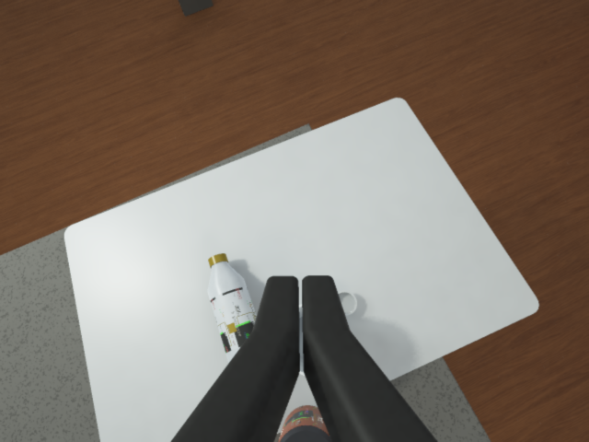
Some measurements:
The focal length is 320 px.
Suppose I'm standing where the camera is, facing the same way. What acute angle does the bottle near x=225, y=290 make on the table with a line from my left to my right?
68 deg
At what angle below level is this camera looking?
71 deg
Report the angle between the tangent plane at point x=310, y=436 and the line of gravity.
88 deg
